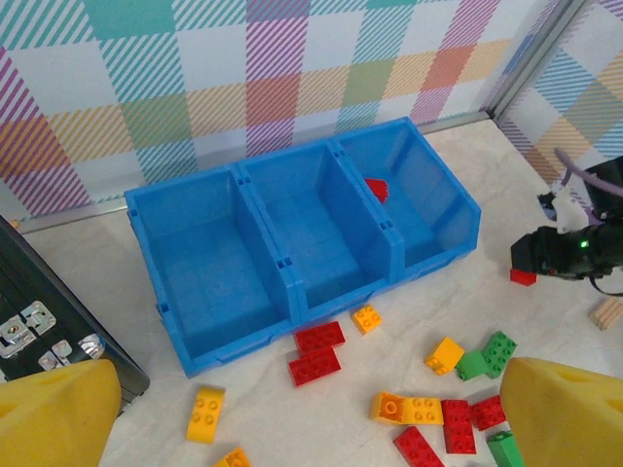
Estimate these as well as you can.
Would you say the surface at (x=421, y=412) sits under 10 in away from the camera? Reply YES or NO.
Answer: NO
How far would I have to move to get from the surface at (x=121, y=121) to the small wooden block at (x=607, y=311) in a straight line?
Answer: 31.7 in
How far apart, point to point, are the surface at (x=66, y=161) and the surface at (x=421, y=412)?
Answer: 23.4 in
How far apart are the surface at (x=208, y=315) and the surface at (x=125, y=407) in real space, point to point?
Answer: 5.8 in
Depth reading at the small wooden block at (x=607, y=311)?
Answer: 24.4 in
